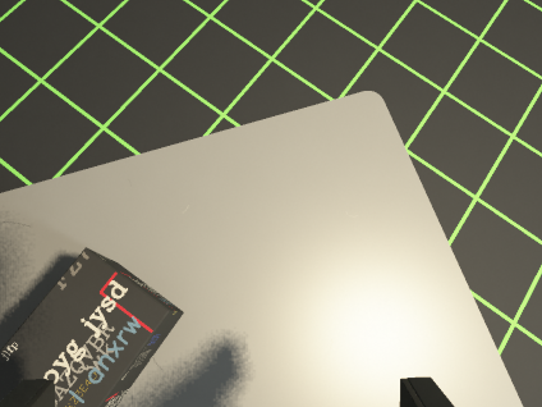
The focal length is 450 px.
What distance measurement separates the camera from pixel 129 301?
208mm

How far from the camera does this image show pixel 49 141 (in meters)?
0.29

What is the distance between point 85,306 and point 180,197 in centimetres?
10.2

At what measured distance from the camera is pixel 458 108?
1.066 ft

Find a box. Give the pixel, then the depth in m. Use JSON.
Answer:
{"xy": [72, 352], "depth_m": 0.201}

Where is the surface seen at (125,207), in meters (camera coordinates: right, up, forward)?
(-0.093, -0.002, 0.286)

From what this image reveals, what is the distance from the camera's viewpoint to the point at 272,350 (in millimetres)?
273

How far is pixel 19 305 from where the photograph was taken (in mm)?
267

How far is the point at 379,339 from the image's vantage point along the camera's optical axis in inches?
11.01

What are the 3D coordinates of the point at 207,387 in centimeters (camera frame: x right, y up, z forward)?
(-3.7, -10.5, 26.5)

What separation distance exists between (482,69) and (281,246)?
205mm

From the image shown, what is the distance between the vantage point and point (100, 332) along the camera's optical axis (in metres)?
0.20

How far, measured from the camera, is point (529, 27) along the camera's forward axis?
1.141 ft
